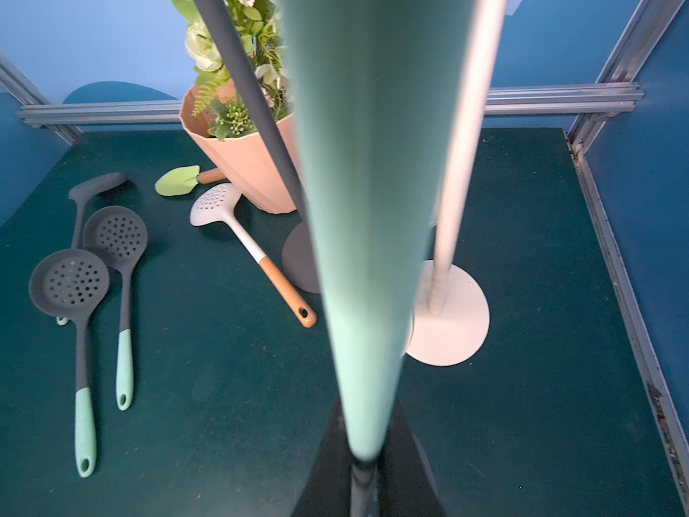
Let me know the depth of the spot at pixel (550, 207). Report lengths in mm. 447 millimeters.
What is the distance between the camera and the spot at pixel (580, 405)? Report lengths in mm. 332 millimeters.
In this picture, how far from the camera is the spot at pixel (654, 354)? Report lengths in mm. 355 millimeters.
